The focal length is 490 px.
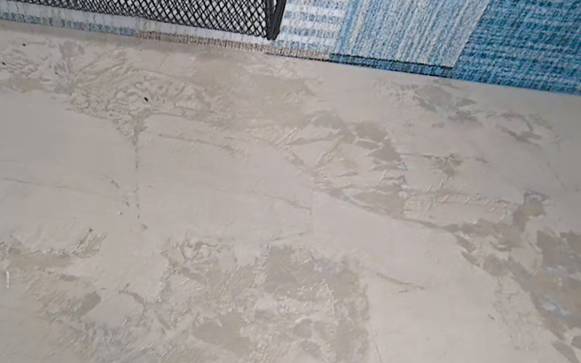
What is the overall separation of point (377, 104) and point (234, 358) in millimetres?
285

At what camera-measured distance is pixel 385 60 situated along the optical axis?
0.569 metres

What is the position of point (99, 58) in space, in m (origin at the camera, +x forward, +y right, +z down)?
(0.444, -0.177, -0.105)

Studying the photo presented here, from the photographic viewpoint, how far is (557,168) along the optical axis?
1.635 feet

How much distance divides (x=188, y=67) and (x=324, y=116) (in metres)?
0.131

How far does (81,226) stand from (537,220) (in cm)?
36.1

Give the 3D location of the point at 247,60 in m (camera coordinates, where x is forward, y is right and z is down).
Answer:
(0.494, -0.047, -0.106)

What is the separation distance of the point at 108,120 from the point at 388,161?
23.7 centimetres

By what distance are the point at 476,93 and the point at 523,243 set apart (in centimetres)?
17.2

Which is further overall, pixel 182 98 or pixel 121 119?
pixel 182 98

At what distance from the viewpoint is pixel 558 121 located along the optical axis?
1.793 ft

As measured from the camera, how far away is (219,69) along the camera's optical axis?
1.557 feet

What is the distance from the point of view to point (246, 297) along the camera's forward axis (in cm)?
32.3

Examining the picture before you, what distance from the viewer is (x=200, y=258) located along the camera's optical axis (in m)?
0.332

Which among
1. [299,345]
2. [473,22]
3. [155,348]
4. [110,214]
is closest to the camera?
[155,348]

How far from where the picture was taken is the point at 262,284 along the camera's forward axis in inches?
13.08

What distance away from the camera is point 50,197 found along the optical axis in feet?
1.086

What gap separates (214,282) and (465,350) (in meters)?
0.172

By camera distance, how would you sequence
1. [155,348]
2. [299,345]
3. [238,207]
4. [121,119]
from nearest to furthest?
[155,348] → [299,345] → [238,207] → [121,119]

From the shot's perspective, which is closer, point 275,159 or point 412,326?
point 412,326

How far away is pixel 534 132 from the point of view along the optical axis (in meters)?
0.525

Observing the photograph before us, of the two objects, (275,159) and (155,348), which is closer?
(155,348)

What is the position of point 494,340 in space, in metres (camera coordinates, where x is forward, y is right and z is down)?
(0.355, 0.133, 0.103)
